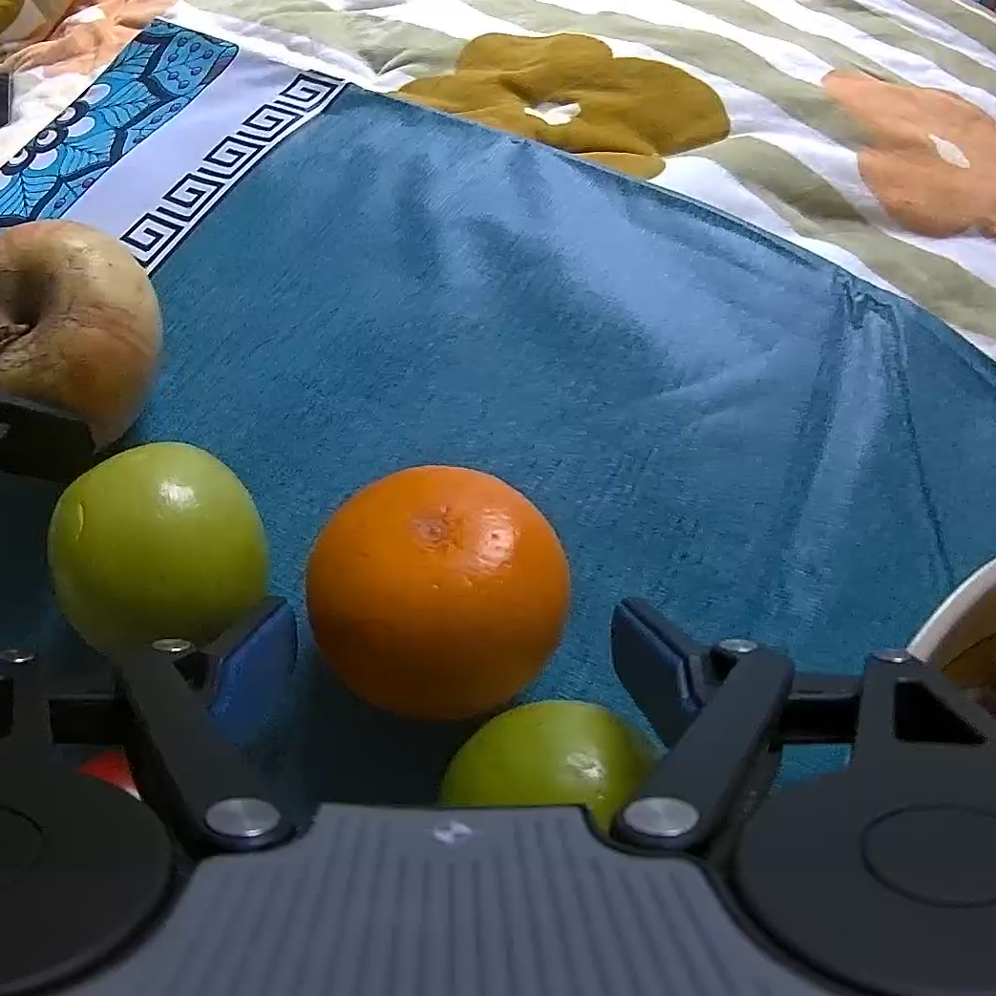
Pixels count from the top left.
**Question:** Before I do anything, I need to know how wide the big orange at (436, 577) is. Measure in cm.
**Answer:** The big orange at (436, 577) measures 6 cm across.

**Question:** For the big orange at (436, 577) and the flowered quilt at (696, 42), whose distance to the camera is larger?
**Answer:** Between the big orange at (436, 577) and the flowered quilt at (696, 42), the more distant from the lens is the flowered quilt.

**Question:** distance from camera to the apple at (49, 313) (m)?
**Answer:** The estimated depth of the apple at (49, 313) from the camera is 0.16 m.

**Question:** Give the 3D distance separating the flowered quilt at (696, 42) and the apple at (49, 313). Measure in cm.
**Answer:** The flowered quilt at (696, 42) and the apple at (49, 313) sit about 68 cm from each other.

